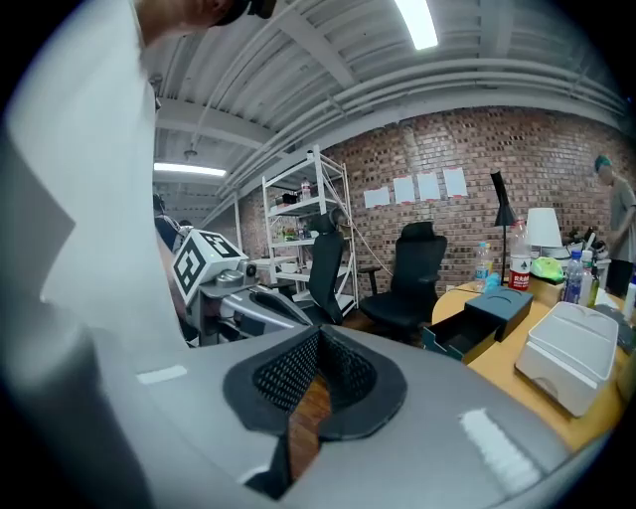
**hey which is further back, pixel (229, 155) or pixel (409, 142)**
Pixel (229, 155).

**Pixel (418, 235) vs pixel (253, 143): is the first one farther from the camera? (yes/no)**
No.

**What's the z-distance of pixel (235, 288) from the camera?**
0.16 m.

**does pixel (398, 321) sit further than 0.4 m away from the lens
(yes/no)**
Yes.

